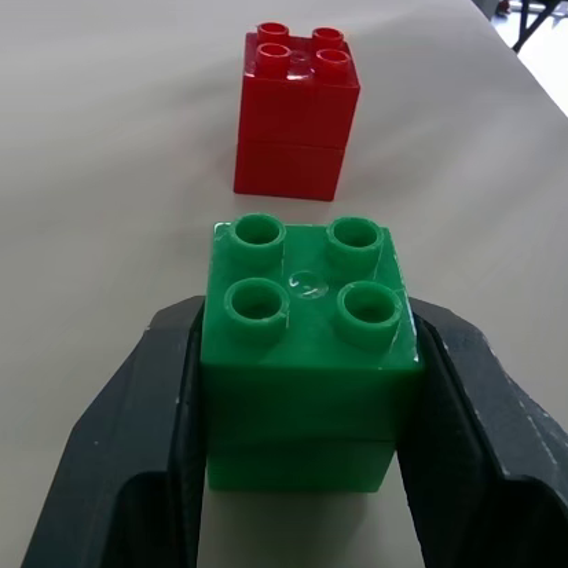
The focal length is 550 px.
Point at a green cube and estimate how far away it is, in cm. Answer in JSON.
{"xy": [311, 358], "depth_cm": 7.5}
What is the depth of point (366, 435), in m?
0.086
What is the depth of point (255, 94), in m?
0.149
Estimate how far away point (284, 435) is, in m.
0.086
